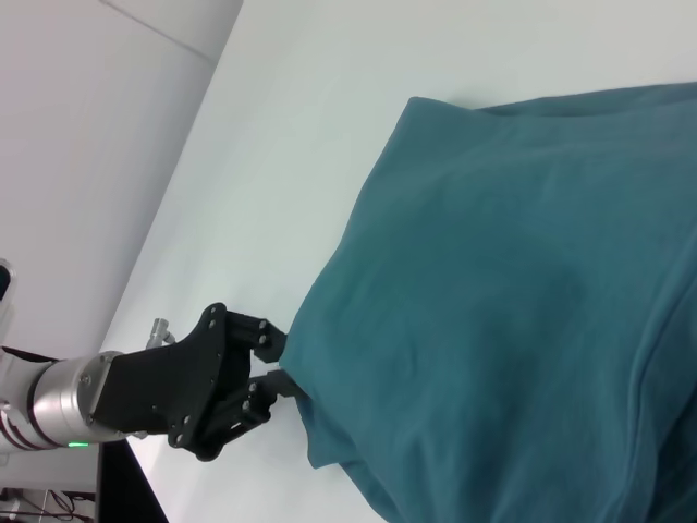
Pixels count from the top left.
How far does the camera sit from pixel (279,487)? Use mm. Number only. 406
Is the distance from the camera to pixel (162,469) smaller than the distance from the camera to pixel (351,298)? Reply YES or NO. NO
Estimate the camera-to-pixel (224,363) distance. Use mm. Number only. 361
